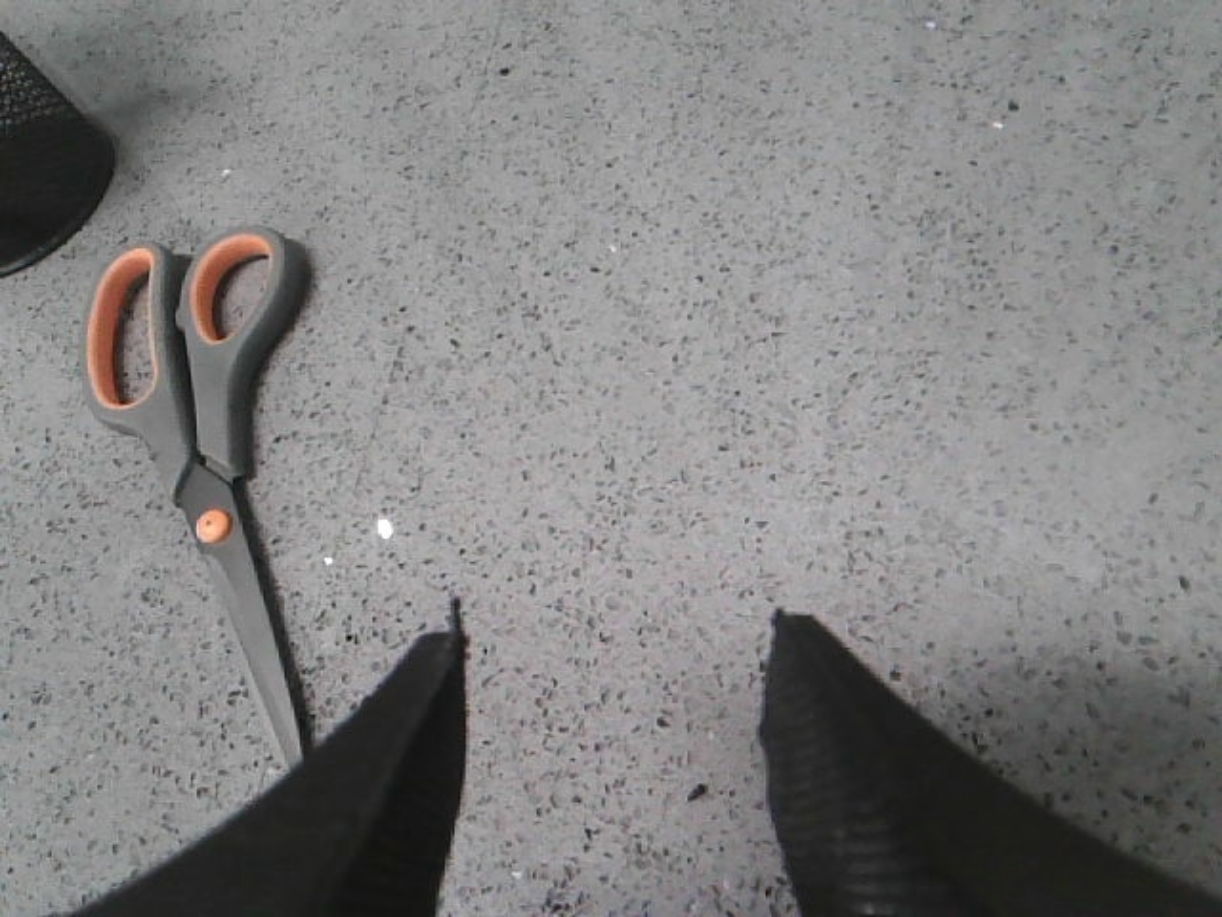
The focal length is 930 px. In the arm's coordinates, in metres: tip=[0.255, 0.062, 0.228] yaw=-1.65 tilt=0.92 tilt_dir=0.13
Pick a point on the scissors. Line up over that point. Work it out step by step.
Scissors: at (193, 411)
Where the gripper would land: (757, 823)
Error right in the picture ≈ -0.164 m
Error up in the picture ≈ 0.130 m
Picture right, in the arm's axes = (cos(yaw), sin(yaw)) = (cos(-1.65), sin(-1.65)) = (-0.079, -0.997)
Picture up, in the arm's axes = (-sin(yaw), cos(yaw)) = (0.997, -0.079)
Move = error right · picture right + error up · picture up = -0.164 · (-0.079, -0.997) + 0.130 · (0.997, -0.079) = (0.143, 0.153) m
Target = tip + move = (0.255, 0.062) + (0.143, 0.153) = (0.398, 0.215) m
Length of the move = √(0.143² + 0.153²) = 0.209 m
Lined up already (within 0.02 m)? 0.209 ≥ 0.02, so no
